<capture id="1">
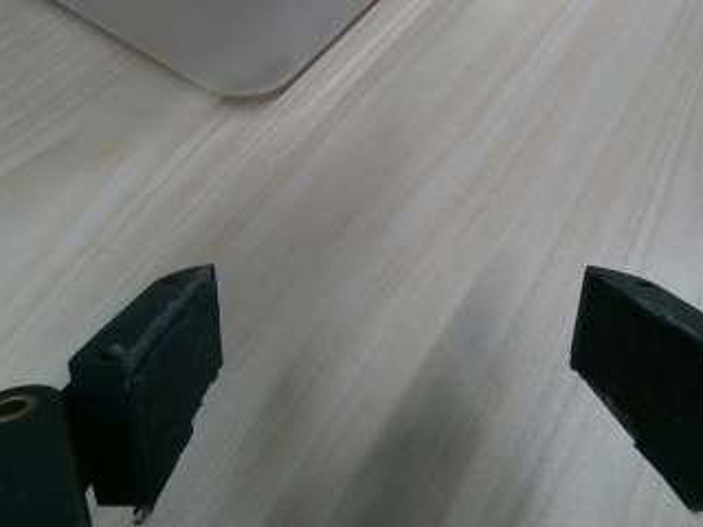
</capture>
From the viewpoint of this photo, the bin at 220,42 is 16.6 cm away.
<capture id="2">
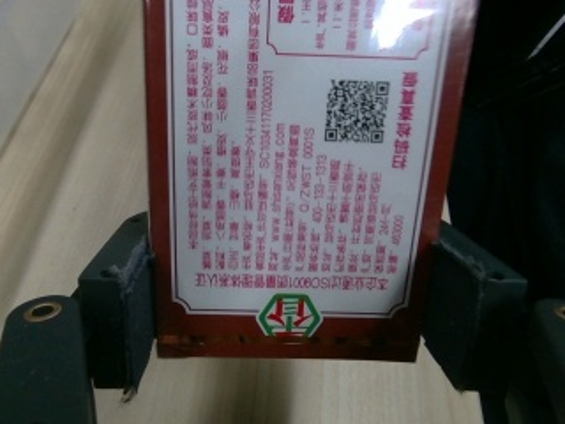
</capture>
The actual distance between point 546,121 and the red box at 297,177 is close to 31.6 cm.
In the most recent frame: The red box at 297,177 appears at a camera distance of 7.3 cm.
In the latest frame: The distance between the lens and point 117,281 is 6.1 cm.
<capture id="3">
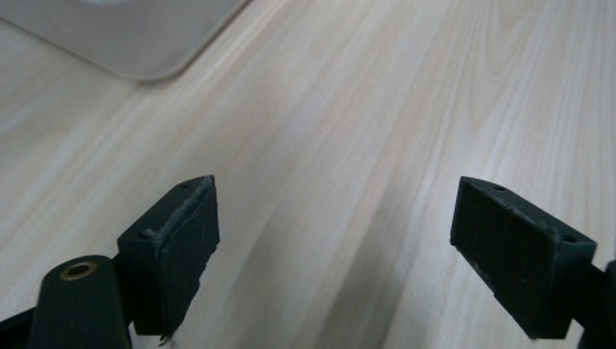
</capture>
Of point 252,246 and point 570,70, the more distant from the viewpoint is point 570,70.
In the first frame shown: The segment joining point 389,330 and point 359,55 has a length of 10.8 cm.
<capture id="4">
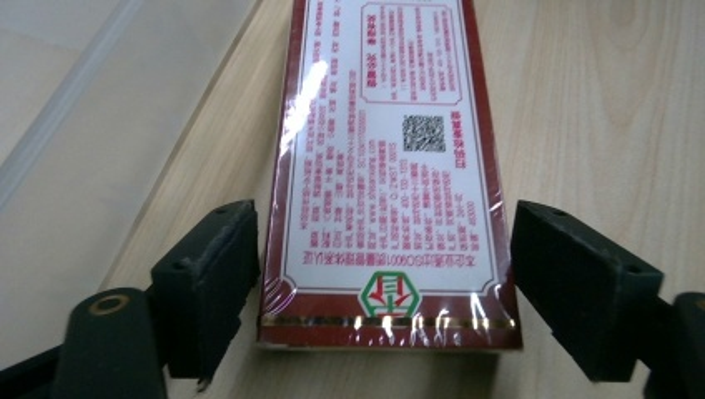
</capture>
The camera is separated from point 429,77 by 10.4 cm.
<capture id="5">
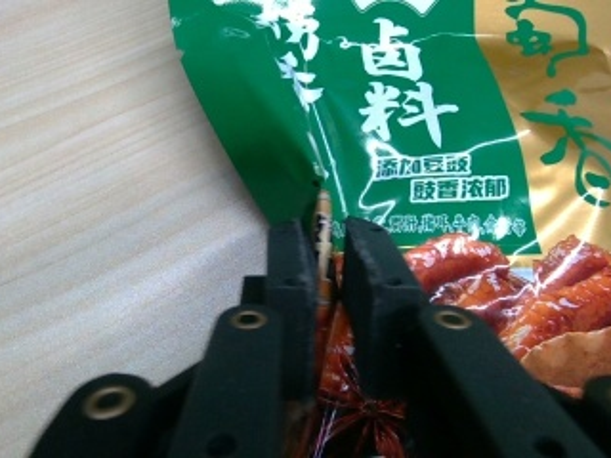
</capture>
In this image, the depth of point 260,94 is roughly 10.5 cm.
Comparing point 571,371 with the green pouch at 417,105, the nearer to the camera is point 571,371.
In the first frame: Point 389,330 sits 13.6 cm from the camera.
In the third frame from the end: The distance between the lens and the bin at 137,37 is 12.4 cm.
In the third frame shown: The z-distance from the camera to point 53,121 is 14.4 cm.
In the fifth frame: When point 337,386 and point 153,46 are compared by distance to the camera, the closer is point 337,386.
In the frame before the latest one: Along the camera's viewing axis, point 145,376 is 4.4 cm out.
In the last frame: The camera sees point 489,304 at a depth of 8.7 cm.
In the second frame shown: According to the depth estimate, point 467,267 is 7.0 cm from the camera.
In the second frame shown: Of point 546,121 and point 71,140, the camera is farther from point 546,121.
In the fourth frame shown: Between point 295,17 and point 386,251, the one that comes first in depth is point 386,251.
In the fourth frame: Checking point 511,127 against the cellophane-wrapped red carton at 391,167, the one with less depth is the cellophane-wrapped red carton at 391,167.
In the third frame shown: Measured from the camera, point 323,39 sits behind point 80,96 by 2.6 cm.
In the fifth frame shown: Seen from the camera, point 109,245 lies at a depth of 11.5 cm.
